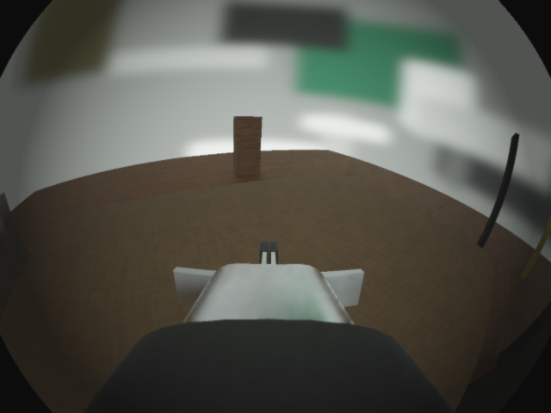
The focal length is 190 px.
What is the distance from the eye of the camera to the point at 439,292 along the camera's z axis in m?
0.19

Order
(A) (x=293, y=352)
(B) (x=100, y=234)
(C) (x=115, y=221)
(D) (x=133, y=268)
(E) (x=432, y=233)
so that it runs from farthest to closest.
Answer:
(E) (x=432, y=233) → (C) (x=115, y=221) → (B) (x=100, y=234) → (D) (x=133, y=268) → (A) (x=293, y=352)

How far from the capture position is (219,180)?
2521mm

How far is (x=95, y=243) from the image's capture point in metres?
0.23

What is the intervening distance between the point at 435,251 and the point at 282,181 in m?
0.45

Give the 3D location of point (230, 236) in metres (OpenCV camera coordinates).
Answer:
(-0.076, 0.050, 0.308)

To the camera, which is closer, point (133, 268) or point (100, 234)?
point (133, 268)

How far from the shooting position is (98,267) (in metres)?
0.19

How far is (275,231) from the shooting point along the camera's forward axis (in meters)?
0.33

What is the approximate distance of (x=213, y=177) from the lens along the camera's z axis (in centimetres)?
261.4

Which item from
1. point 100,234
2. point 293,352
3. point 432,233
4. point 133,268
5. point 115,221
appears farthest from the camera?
point 432,233

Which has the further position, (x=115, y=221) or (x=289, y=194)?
(x=289, y=194)

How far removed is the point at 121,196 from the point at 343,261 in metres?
2.66

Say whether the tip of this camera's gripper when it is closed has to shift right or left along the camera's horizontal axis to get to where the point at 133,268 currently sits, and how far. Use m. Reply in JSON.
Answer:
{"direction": "left", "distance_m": 0.201}

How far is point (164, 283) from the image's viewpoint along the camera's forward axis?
7.87 inches

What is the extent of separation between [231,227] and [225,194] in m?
0.15

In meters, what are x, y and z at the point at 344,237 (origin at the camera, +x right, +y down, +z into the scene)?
(0.124, 0.056, 0.320)

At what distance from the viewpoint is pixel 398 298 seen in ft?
0.63

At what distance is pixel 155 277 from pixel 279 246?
0.19m

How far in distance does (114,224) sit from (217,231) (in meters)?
0.24

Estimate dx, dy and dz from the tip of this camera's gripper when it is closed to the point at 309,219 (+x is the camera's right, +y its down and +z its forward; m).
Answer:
(0.074, -0.012, 0.208)

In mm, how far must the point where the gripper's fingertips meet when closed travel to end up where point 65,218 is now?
567

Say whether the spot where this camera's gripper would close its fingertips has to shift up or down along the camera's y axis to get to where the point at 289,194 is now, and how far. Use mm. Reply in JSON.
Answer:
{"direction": "up", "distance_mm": 71}

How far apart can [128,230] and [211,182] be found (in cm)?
223.2

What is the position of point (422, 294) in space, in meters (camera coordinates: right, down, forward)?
(0.209, 0.126, 0.191)

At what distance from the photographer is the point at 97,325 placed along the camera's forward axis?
11.5 centimetres
